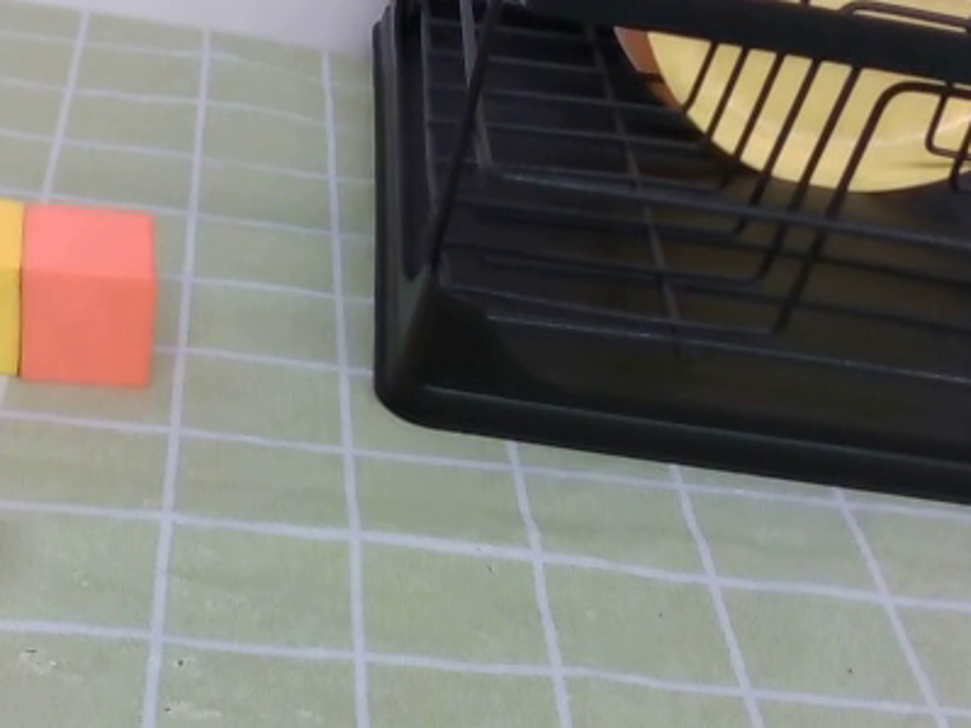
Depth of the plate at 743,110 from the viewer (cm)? 54.4 centimeters
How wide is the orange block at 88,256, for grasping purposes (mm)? 36 millimeters
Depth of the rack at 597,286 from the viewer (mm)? 468 millimeters
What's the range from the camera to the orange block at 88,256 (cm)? 40.6 centimeters
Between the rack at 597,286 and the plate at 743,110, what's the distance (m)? 0.128 meters
